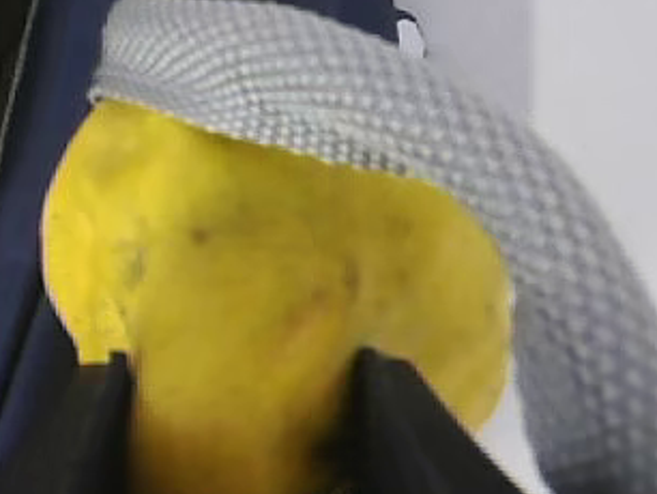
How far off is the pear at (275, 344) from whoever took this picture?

10.6 cm.

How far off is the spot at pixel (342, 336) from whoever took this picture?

11.0 cm.

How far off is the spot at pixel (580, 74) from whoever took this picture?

32.0 cm.

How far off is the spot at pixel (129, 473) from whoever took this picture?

10.6 cm.

